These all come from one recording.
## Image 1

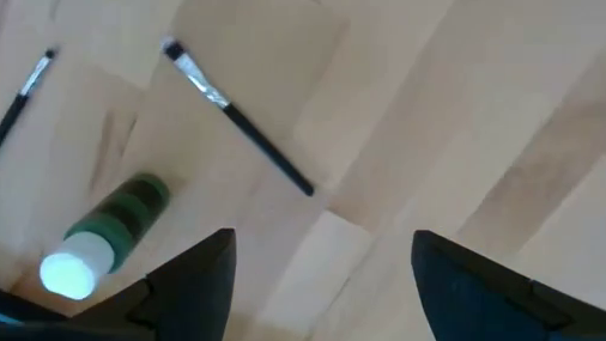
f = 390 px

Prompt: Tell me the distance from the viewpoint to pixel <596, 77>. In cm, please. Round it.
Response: 24cm.

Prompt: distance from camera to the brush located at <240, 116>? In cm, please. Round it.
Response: 25cm.

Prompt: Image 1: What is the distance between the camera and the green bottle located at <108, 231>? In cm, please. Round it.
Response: 20cm.

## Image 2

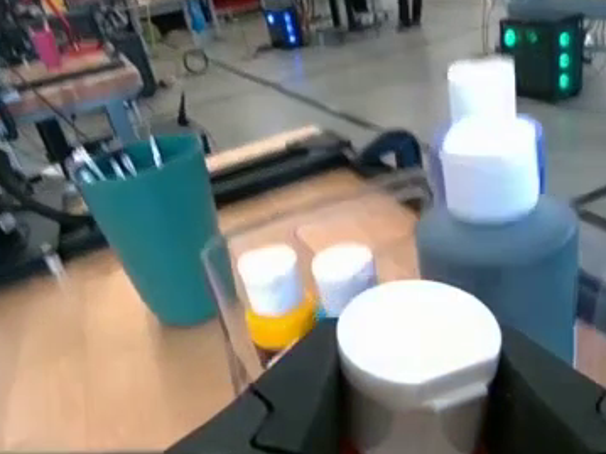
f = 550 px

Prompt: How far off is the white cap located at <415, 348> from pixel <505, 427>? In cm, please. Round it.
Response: 2cm.

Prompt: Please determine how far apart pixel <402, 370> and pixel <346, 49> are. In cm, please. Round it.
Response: 565cm.

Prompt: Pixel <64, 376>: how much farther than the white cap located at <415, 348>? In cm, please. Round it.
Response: 30cm.

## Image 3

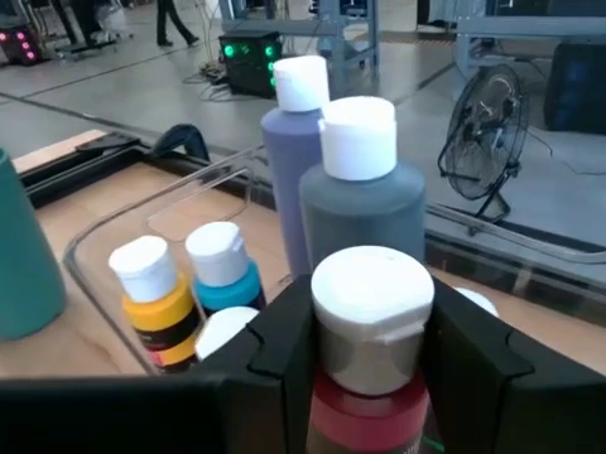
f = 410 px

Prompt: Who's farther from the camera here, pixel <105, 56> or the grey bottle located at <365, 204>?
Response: Pixel <105, 56>.

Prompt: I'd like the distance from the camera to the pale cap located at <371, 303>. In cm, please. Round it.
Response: 8cm.

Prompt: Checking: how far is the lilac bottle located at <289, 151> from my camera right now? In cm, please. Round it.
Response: 21cm.

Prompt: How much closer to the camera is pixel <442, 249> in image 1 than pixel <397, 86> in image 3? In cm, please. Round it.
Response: 316cm.

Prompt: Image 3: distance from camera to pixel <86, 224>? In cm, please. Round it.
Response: 44cm.

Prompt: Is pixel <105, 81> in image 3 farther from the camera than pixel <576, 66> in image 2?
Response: Yes.

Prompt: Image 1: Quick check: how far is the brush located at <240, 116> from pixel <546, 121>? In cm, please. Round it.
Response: 20cm.

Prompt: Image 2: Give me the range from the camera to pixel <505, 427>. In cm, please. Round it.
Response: 8cm.

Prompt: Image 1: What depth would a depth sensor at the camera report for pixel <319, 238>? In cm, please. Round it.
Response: 28cm.

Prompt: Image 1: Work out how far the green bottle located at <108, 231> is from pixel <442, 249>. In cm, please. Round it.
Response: 18cm.

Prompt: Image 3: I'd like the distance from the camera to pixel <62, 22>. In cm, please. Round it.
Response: 505cm.

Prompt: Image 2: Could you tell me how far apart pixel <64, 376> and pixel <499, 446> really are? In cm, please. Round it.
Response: 36cm.

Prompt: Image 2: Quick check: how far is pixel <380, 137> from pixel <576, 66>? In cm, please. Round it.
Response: 312cm.

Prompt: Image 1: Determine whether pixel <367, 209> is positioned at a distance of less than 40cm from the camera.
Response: Yes.

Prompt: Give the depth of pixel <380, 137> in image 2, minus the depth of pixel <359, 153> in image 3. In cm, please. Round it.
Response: 43cm.

